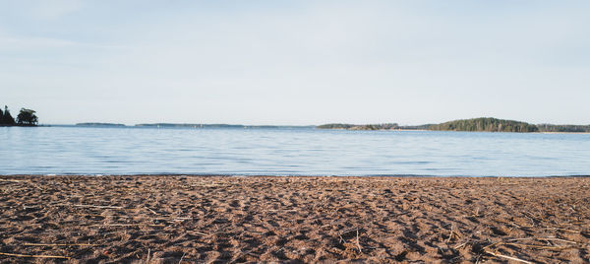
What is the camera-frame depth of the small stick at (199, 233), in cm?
592.6
